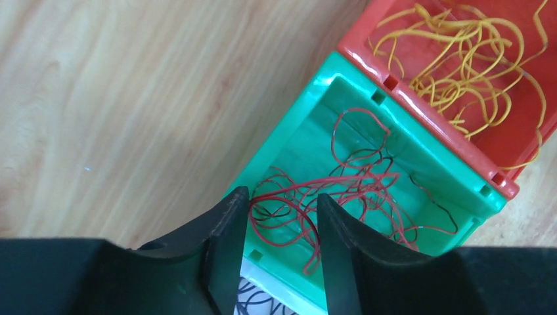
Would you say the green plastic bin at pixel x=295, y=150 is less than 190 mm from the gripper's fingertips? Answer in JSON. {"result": true}
